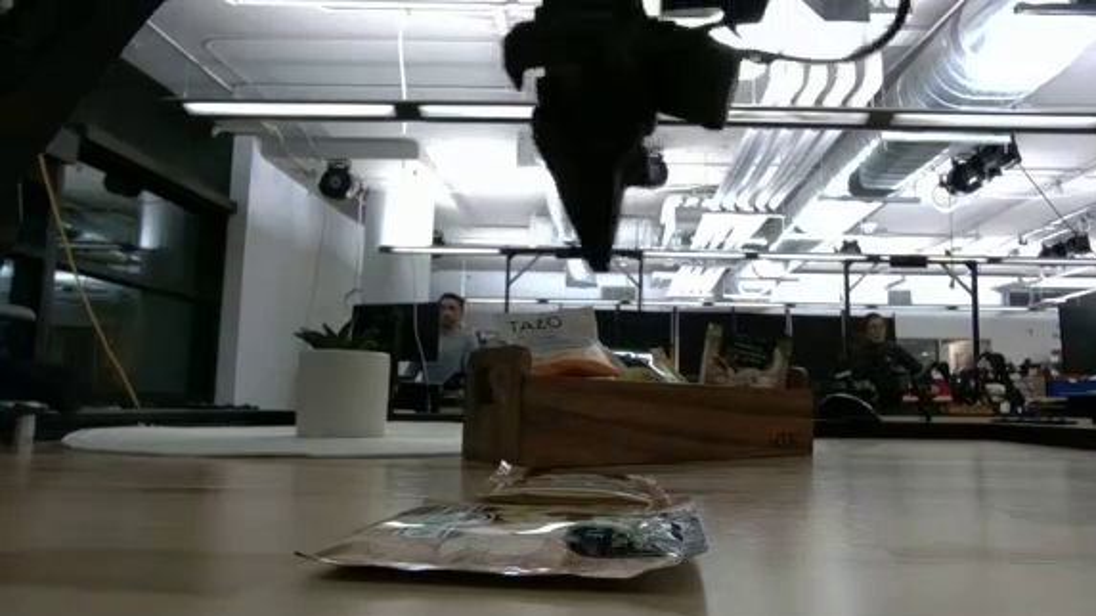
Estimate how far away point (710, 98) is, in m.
0.346
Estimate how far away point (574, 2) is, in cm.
27.0
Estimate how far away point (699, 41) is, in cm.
33.3
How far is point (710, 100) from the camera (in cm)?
34.8
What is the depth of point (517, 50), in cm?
27.1
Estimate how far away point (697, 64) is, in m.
0.333
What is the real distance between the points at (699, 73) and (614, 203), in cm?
8.2
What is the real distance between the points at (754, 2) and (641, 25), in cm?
8.1
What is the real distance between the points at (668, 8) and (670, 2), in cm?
0.7
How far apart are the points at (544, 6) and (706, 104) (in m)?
0.117
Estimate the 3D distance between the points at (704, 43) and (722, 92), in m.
0.028
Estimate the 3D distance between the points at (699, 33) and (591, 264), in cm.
13.6
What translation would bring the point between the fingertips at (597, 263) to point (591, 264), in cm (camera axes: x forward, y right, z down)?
-0.3, -0.3, 0.1
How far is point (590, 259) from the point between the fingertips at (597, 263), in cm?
0.6
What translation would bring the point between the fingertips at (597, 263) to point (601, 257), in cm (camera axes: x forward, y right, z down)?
-0.5, 0.2, -0.3
